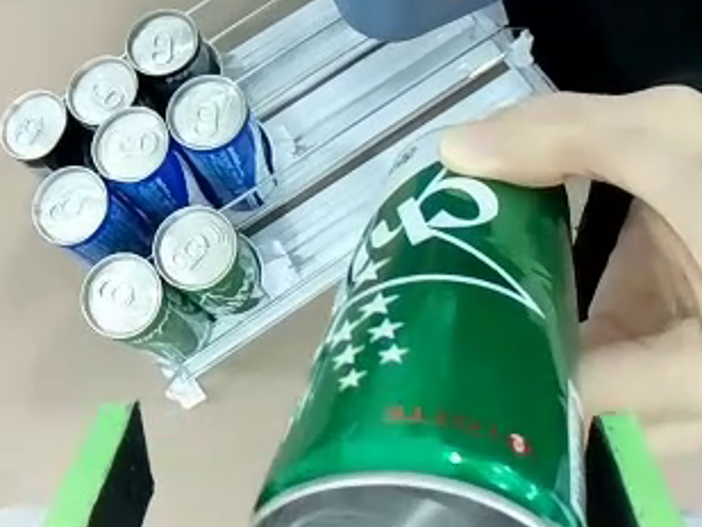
Input: The surface at (487, 525) is how far from the camera?
a: 11.1 cm
b: 2.4 cm
c: 5.2 cm
d: 1.1 cm
Output: a
Input: What distance is the surface at (223, 266) from the camera at?
a: 73.5 cm
b: 31.5 cm
c: 48.1 cm
Output: c
Input: Can you tell how far the surface at (600, 128) is from the camera?
a: 31.1 cm
b: 13.2 cm
c: 20.3 cm
Output: c
Input: is the surface at (180, 126) closer than 30 cm to the camera
a: No
b: Yes
Output: a
Input: What's the front-to-back distance from the surface at (473, 169) to the surface at (269, 246), relative to the camera?
a: 19.7 cm
b: 40.2 cm
c: 82.0 cm
d: 9.6 cm
Output: b
Input: i need the depth for the surface at (332, 80)
a: 109.5 cm
b: 311.5 cm
c: 184.7 cm
d: 64.9 cm
Output: d
